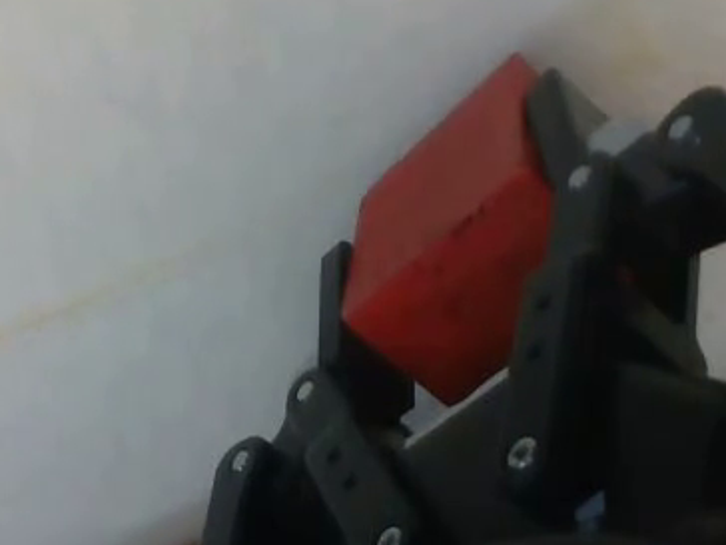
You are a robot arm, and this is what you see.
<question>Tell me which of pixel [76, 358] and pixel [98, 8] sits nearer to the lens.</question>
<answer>Closer: pixel [98, 8]</answer>
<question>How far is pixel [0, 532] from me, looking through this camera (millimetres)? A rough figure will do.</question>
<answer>It's roughly 407mm from the lens.</answer>
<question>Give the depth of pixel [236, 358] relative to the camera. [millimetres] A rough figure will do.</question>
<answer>About 349mm.</answer>
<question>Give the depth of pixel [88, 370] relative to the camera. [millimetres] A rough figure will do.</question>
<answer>359mm.</answer>
